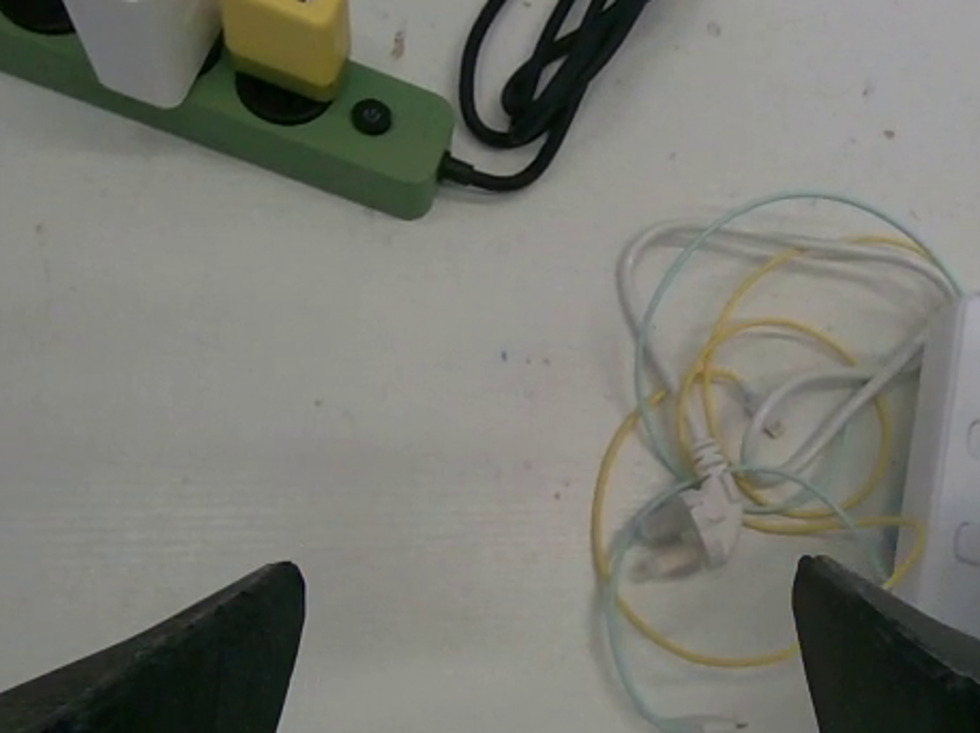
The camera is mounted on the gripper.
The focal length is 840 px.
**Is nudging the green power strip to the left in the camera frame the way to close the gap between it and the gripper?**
no

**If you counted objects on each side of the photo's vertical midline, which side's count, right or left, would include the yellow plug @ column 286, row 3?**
left

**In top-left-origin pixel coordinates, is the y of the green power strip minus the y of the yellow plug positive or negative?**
positive

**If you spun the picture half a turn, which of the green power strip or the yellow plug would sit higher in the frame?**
the green power strip

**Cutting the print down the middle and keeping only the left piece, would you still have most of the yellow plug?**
yes

